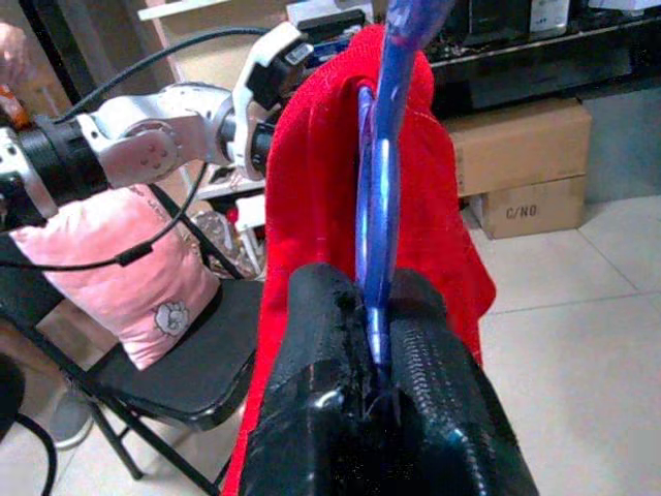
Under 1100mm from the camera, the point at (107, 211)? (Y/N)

Y

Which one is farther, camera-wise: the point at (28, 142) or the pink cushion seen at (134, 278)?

pink cushion seen at (134, 278)

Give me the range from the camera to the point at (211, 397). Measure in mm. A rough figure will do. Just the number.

787

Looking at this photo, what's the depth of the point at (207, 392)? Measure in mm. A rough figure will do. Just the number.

797

